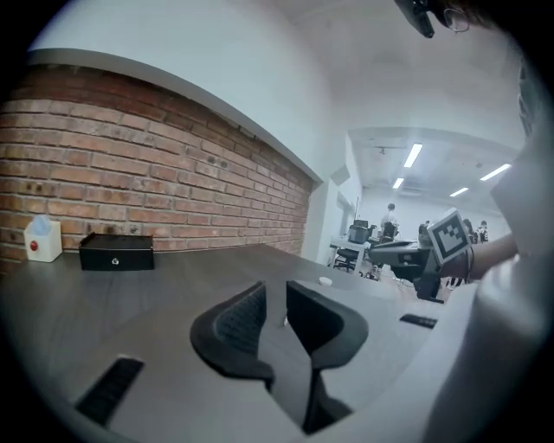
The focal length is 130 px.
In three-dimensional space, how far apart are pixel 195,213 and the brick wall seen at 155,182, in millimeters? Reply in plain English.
Measured in 3D, the distance from pixel 195,213 to the brick wall seen at 155,182 is 217 mm.
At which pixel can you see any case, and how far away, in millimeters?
325,280, 470 mm
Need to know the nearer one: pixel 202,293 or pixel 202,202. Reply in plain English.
Comparing pixel 202,293 with pixel 202,202, the nearer to the camera is pixel 202,293.
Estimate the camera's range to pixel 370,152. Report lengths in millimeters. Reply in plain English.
The estimated depth of pixel 370,152 from the camera is 2706 mm.
